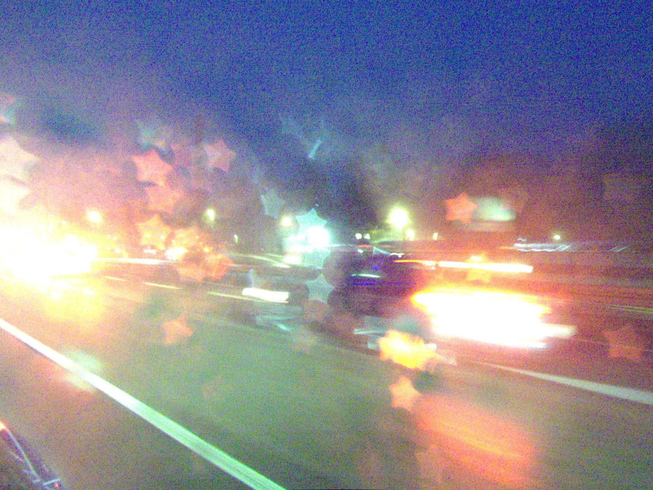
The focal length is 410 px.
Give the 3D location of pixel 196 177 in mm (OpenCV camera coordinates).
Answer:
(-8471, -4312, 26888)

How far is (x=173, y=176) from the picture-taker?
132 inches

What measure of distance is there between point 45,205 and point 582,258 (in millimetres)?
71337

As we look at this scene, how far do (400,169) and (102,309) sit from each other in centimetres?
4021

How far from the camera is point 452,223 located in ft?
91.0

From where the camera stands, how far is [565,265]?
39.4m

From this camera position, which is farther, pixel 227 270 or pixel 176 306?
pixel 227 270

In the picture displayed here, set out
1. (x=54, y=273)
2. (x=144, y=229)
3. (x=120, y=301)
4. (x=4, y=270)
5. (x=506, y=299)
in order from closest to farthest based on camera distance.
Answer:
(x=506, y=299), (x=120, y=301), (x=4, y=270), (x=54, y=273), (x=144, y=229)

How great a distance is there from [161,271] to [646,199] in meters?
29.4

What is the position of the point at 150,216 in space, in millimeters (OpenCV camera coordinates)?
(-29547, -4667, 69536)

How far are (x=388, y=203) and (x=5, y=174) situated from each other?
31.6 m

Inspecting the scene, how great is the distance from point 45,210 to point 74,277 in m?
50.5

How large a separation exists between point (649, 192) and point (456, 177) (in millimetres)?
10225

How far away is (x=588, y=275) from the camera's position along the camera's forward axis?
3751 centimetres

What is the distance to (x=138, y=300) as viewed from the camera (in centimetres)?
1256

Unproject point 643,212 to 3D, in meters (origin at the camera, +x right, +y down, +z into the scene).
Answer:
(16.03, -1.60, 19.99)

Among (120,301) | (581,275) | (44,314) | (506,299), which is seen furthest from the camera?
(581,275)

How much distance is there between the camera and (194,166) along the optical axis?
27.3 metres

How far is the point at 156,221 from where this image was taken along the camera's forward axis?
70245mm

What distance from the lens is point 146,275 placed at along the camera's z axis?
91.6ft

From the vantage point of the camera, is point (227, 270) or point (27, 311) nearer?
point (27, 311)

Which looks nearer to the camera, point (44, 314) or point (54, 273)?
point (44, 314)

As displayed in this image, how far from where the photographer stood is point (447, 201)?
92.3 feet
